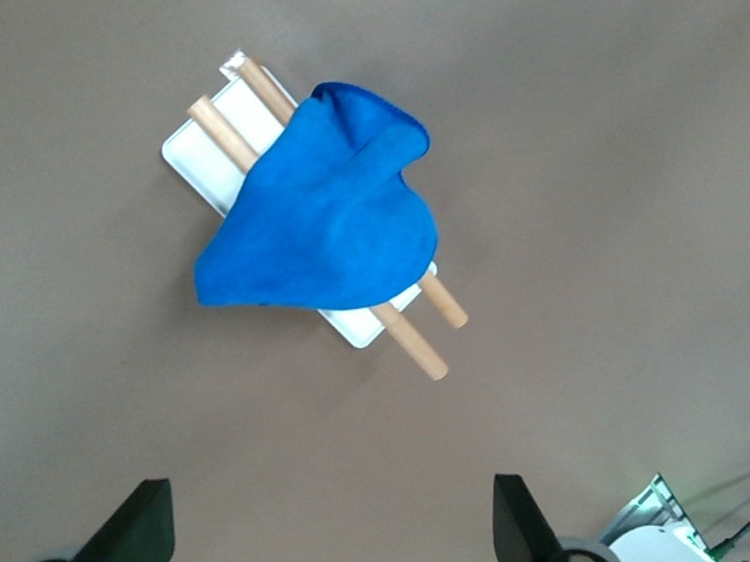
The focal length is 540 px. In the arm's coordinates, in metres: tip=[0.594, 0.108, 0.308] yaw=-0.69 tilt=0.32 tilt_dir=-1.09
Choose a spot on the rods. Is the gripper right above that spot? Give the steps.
Rods: pixel (424, 348)
Where the gripper would land: (248, 282)
Gap right in the image ≈ 0.107 m
Gap up in the image ≈ -0.030 m
Image right, in the arm's axes = (cos(yaw), sin(yaw)) = (cos(-0.69), sin(-0.69)) = (0.771, -0.637)
Image up, in the arm's axes = (-sin(yaw), cos(yaw)) = (0.637, 0.771)
Move = gap right × image right + gap up × image up = 0.107 × (0.771, -0.637) + (-0.030) × (0.637, 0.771) = (0.063, -0.091) m
Target = tip + move = (0.594, 0.108) + (0.063, -0.091) = (0.657, 0.017) m
Distance to move = √(0.063² + (-0.091)²) = 0.111 m
Lined up (within 0.02 m)? 0.111 ≥ 0.02, so no
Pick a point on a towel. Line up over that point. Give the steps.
Towel: pixel (325, 213)
Where the gripper would land: (248, 282)
Gap right in the image ≈ 0.034 m
Gap up in the image ≈ 0.069 m
Image right, in the arm's axes = (cos(yaw), sin(yaw)) = (cos(-0.69), sin(-0.69)) = (0.771, -0.637)
Image up, in the arm's axes = (-sin(yaw), cos(yaw)) = (0.637, 0.771)
Move = gap right × image right + gap up × image up = 0.034 × (0.771, -0.637) + 0.069 × (0.637, 0.771) = (0.070, 0.032) m
Target = tip + move = (0.594, 0.108) + (0.070, 0.032) = (0.664, 0.140) m
Distance to move = √(0.070² + 0.032²) = 0.077 m
Lined up to begin with (within 0.02 m)? 0.077 ≥ 0.02, so no
